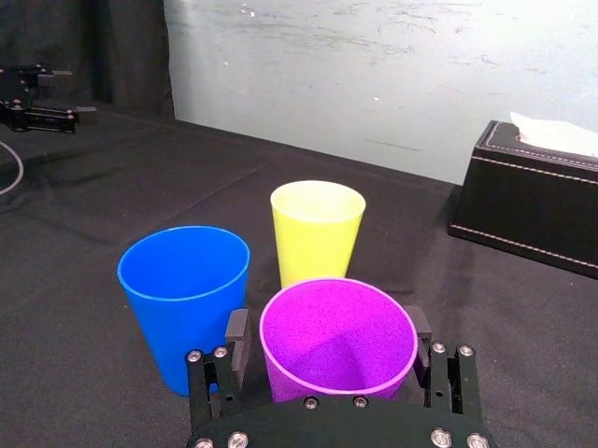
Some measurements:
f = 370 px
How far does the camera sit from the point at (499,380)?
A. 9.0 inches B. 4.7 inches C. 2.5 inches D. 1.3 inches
A. 9.0 inches
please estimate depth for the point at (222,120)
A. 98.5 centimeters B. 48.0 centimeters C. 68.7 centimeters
A. 98.5 centimeters
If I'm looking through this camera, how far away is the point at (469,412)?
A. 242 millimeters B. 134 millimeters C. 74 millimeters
B. 134 millimeters
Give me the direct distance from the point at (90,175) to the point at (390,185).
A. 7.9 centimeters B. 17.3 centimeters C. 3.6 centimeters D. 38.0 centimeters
D. 38.0 centimeters
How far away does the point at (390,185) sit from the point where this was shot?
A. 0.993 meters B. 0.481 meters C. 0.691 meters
B. 0.481 meters
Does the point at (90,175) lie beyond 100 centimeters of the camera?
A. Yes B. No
B. No
